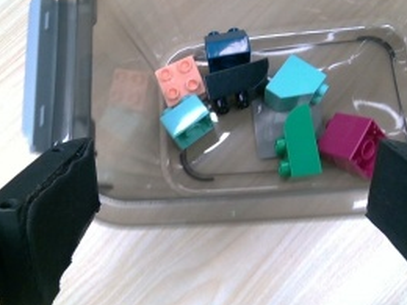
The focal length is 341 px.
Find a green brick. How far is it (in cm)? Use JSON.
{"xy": [301, 141], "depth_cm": 22.7}
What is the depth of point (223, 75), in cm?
24.1
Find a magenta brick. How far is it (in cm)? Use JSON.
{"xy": [351, 141], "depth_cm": 22.4}
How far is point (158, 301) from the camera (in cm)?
24.6
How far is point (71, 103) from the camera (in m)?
0.152
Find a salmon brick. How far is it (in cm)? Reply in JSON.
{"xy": [182, 79], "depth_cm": 25.8}
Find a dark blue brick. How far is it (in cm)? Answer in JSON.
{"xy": [227, 47], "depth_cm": 24.7}
